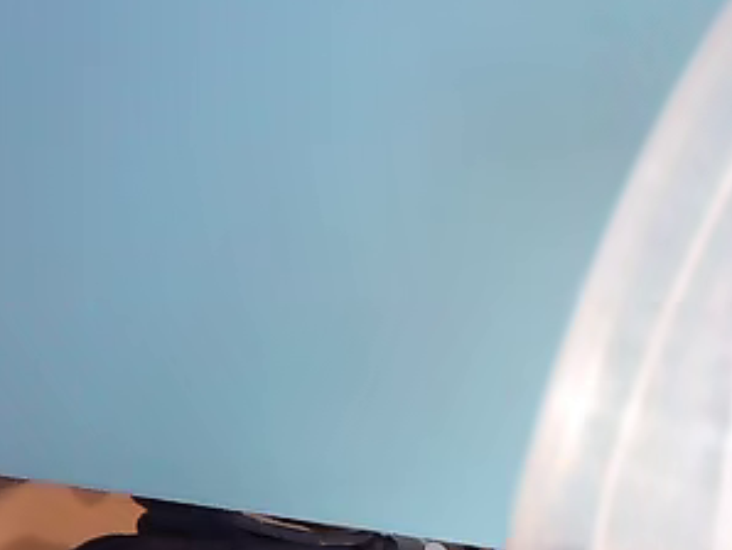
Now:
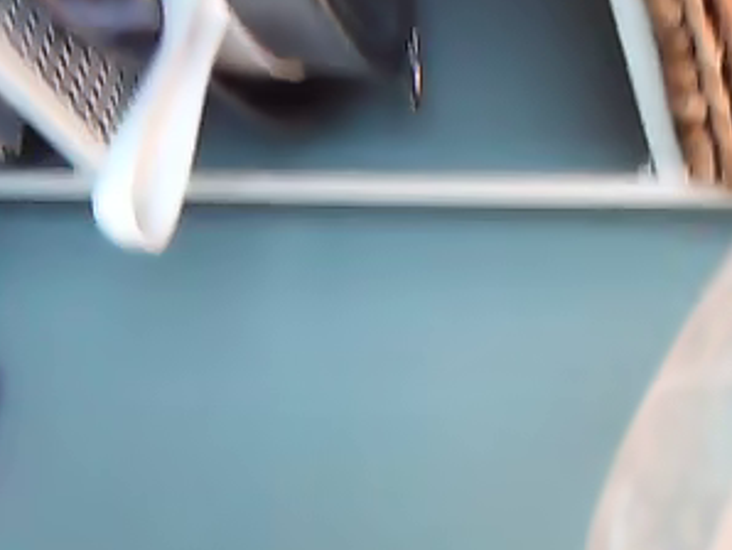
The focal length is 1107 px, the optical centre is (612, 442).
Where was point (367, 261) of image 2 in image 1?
out of view
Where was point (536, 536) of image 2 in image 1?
[457, 140]
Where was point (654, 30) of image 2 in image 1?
out of view
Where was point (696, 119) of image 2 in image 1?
out of view
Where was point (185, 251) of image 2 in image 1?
out of view
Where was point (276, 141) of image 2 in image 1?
out of view
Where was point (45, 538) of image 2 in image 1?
out of view
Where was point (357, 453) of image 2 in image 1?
[253, 33]
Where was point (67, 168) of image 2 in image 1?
out of view
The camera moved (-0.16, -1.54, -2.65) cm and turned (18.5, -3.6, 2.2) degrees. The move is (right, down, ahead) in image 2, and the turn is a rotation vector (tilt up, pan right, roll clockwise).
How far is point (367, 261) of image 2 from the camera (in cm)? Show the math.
Same point in image 1: out of view, so can't triangulate
Depth by eye ≈ 67.4 cm
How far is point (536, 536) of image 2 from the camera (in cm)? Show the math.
Same point in image 1: (457, 140)
Lens distortion: small
Without the rotation = (457, 140) rotated by (-18.5, 3.6, -2.2) degrees = (528, 510)
Shift in y = 510 − 536 = -26 px
Pixels from centre = 510 − 442 = 68 px
Depth = (focal length × move down − pixels from centre × move ahead) / shift = (1107 × (-1.54) − 68 × (-2.65)) / (-26) = (-1704.78 − (-180.2)) / (-26) = -1524.58 / (-26) = 58.6 cm
